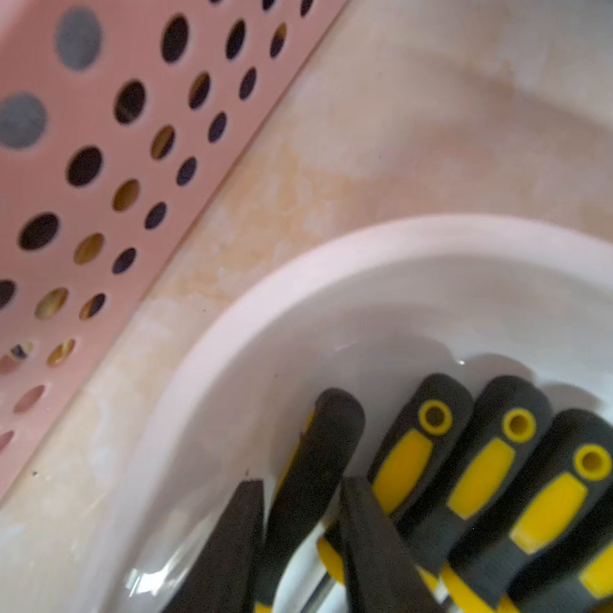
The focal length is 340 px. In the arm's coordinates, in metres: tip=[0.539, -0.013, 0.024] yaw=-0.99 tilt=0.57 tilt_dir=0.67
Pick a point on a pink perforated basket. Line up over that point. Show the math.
Pink perforated basket: at (8, 207)
Where the gripper would land: (299, 497)
Error right in the picture ≈ -0.044 m
Error up in the picture ≈ 0.061 m
Picture right, in the arm's axes = (cos(yaw), sin(yaw)) = (cos(-0.99), sin(-0.99)) = (0.549, -0.836)
Picture up, in the arm's axes = (-sin(yaw), cos(yaw)) = (0.836, 0.549)
Move = error right × picture right + error up × picture up = -0.044 × (0.549, -0.836) + 0.061 × (0.836, 0.549) = (0.027, 0.070) m
Target = tip + move = (0.539, -0.013) + (0.027, 0.070) = (0.566, 0.057) m
Length of the move = √(0.027² + 0.070²) = 0.075 m
Lined up before the move (within 0.02 m)? 0.075 ≥ 0.02, so no
